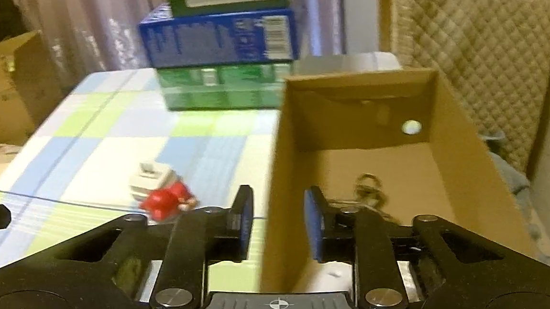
Prompt: Determine whether the red toy is wider than 2 inches. (Y/N)
Response: N.

Prompt: Tell me the distance between the cardboard box located at (x=339, y=131) and the red toy located at (x=166, y=201). Answer in inches. Leave out the unit.
Response: 10.3

